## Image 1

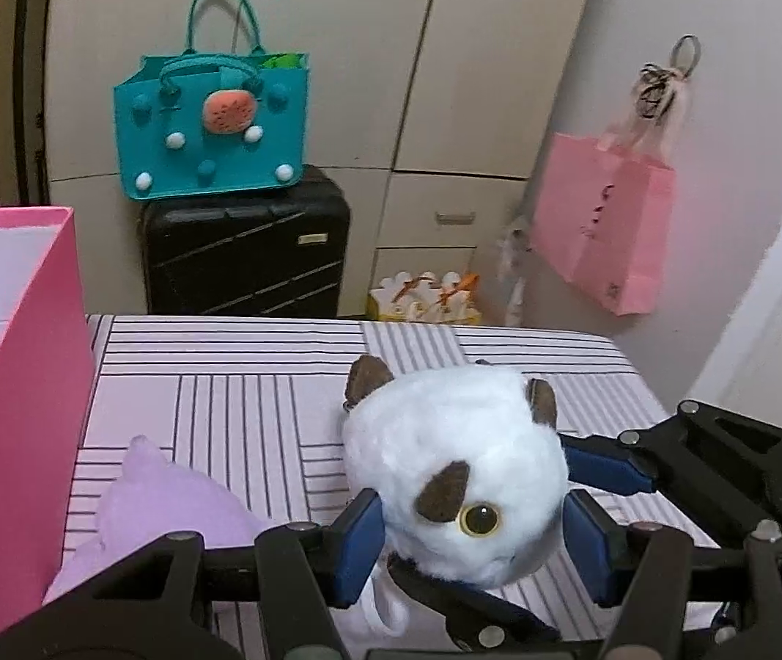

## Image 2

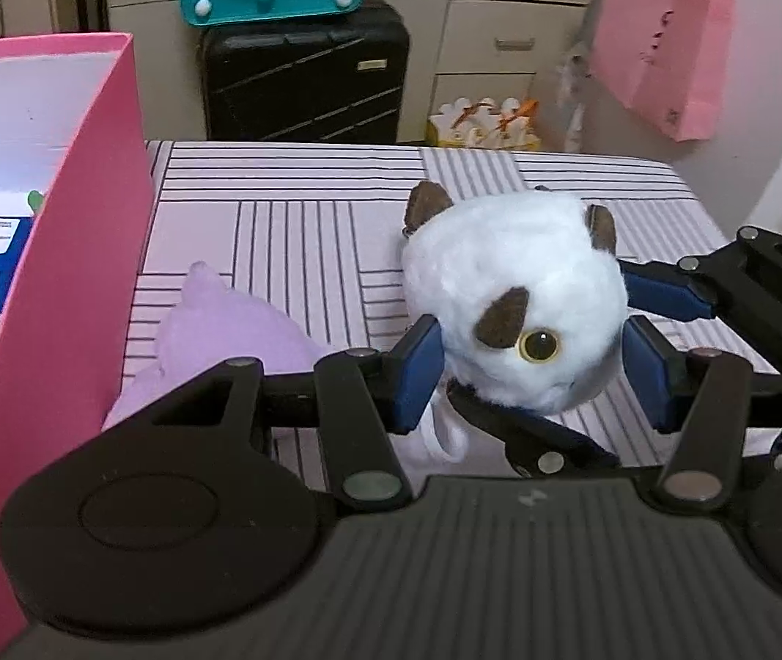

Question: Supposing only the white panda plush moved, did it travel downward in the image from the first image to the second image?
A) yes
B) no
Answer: B

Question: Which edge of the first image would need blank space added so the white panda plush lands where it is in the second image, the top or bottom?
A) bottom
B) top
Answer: A

